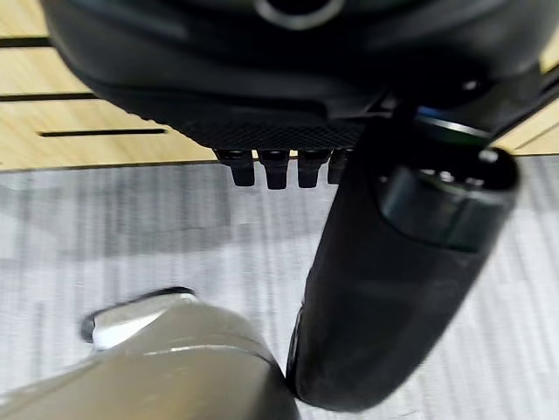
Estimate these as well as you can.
I'm trying to tell which is farther from the camera, the point at (10, 217) or the point at (96, 378). Answer in JSON. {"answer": "point at (10, 217)"}
Which one is more distant from the lens: the point at (247, 159) or the point at (505, 272)? Answer in JSON. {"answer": "point at (505, 272)"}
How far away from the viewer does the point at (415, 365) sit in m? Answer in JSON. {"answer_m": 0.064}
Where along the depth axis is the point at (135, 161), counting from the camera in m? Answer in JSON. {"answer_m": 0.562}
Please tell me the depth of the point at (64, 285) as seen from the camera. (in m) Answer in JSON. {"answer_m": 0.565}
